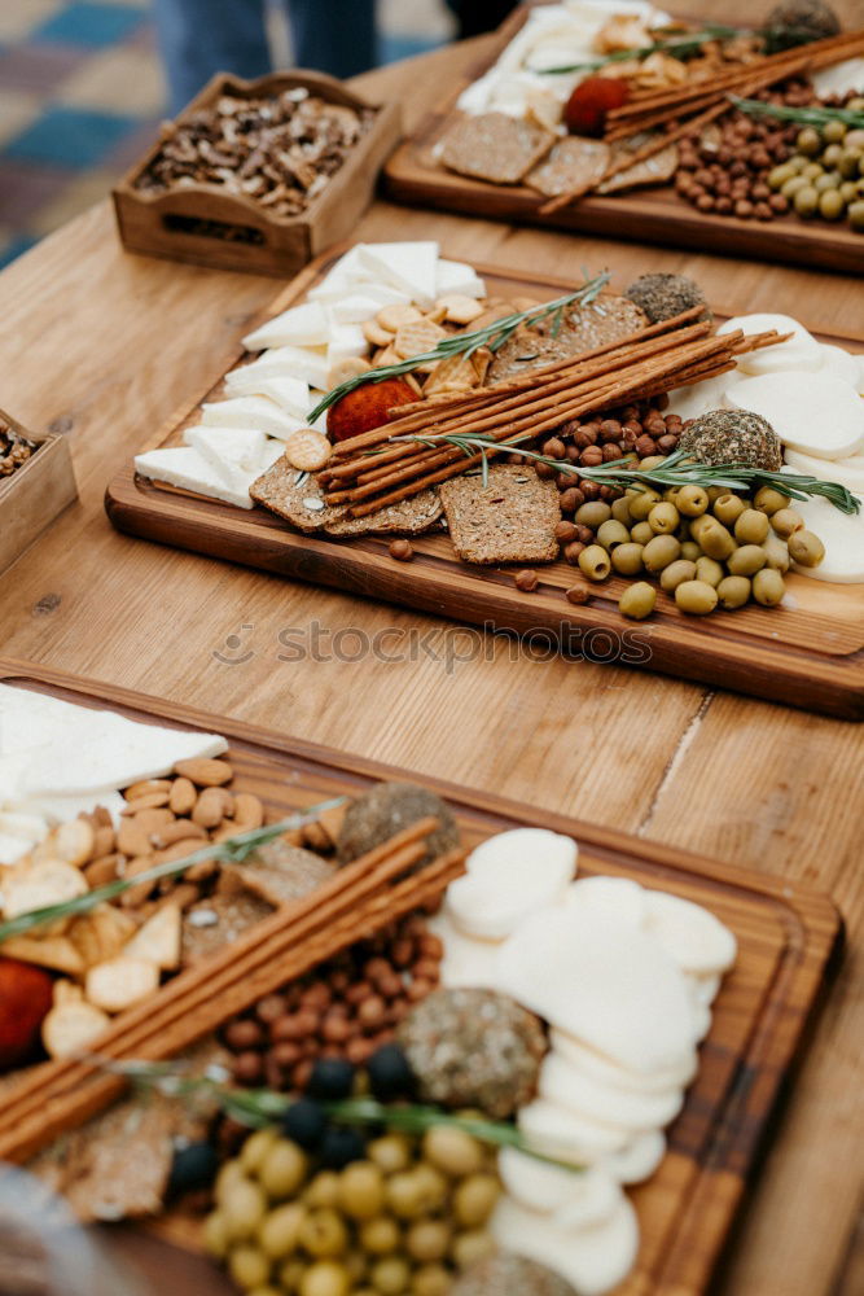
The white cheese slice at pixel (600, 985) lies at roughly 78.8 cm from the camera.
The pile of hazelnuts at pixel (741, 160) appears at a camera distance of 130.0 cm.
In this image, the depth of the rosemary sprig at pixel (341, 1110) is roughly 75.2 cm.
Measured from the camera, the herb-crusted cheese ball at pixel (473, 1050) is 77.0 cm away.
